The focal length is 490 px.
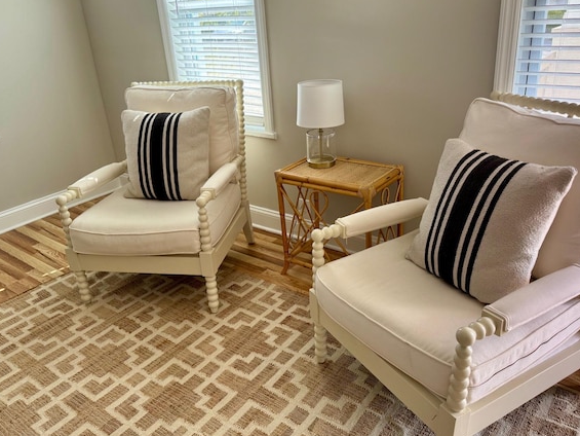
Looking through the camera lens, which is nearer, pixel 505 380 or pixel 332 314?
pixel 505 380

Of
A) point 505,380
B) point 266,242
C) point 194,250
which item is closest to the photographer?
point 505,380

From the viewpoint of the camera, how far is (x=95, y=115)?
383 cm

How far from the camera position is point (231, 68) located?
3.01 m

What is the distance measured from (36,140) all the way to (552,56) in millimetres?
3238

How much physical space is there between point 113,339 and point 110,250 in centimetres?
41

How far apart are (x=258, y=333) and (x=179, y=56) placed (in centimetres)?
196

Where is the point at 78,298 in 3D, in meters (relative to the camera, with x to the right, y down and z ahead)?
(-1.11, 0.42, 2.59)

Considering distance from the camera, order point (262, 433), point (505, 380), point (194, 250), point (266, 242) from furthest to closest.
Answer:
point (266, 242) → point (194, 250) → point (262, 433) → point (505, 380)

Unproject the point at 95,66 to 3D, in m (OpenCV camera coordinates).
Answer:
(-1.47, -1.15, 3.74)

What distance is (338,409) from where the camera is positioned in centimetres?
178

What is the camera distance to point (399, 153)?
2.43 metres

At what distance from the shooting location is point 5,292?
8.82ft

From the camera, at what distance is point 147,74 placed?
3425 mm

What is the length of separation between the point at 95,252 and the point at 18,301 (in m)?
0.62

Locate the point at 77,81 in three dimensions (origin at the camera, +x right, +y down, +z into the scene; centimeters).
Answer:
(-158, -101, 366)

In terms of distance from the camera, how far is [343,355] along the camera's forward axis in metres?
2.04

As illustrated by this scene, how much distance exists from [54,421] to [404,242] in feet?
4.84

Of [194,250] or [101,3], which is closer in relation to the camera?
[194,250]

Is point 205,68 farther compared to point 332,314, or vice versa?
point 205,68

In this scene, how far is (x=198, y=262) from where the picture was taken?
230cm

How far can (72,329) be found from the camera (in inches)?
92.3

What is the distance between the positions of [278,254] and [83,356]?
1175 millimetres
